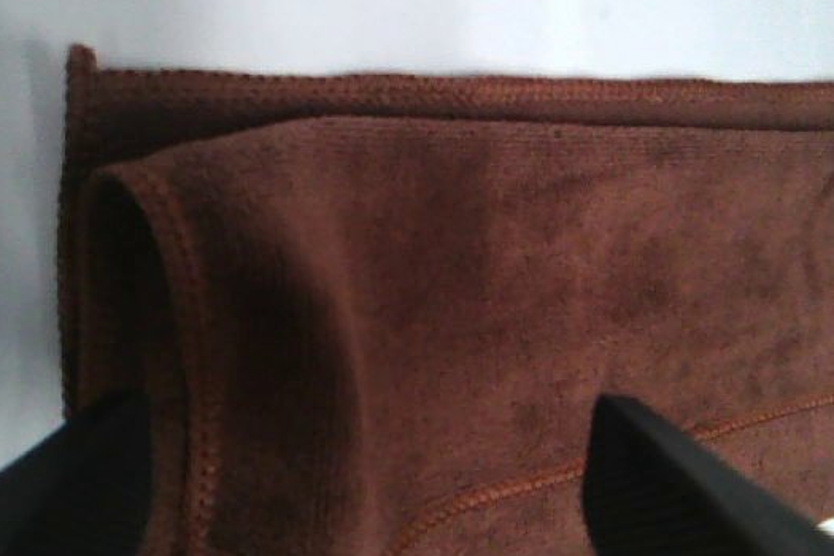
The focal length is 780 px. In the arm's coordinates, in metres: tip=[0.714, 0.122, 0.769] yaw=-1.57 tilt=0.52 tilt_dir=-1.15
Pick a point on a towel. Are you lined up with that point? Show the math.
Towel: at (504, 297)
Spot straight below the gripper: (272, 372)
Offset right in the image: about 0.057 m
Offset up in the image: about 0.010 m
Image right, in the arm's axes = (cos(yaw), sin(yaw)) = (cos(-1.57), sin(-1.57)) = (0.001, -1.000)
Image up, in the arm's axes = (-sin(yaw), cos(yaw)) = (1.000, 0.001)
Move = offset right * image right + offset up * image up = 0.057 * (0.001, -1.000) + 0.010 * (1.000, 0.001) = (0.010, -0.057) m
New position = tip + move = (0.714, 0.122) + (0.010, -0.057) = (0.724, 0.065) m
Distance to move = sqrt(0.010^2 + (-0.057)^2) = 0.058 m
Lined up (within 0.02 m)? 0.058 >= 0.02, so no
